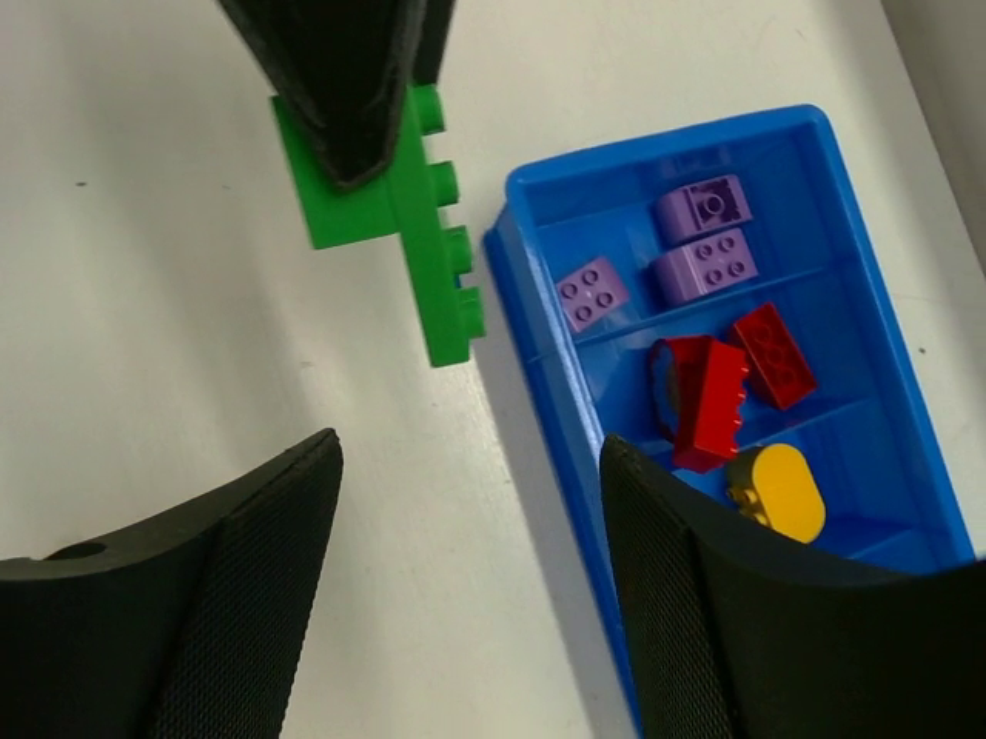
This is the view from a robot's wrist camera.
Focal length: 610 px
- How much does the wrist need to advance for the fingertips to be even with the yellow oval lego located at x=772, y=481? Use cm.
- 10.1 cm more.
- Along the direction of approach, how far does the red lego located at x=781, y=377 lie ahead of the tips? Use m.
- 0.164 m or so.
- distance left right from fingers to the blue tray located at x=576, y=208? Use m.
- Approximately 0.056 m right.
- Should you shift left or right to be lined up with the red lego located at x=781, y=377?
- My answer: right.
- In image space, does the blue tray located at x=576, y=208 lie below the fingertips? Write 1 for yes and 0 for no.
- 0.
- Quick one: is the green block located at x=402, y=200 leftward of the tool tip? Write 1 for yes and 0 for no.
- 1
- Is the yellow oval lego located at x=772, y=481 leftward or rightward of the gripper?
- Right, judging by the image.
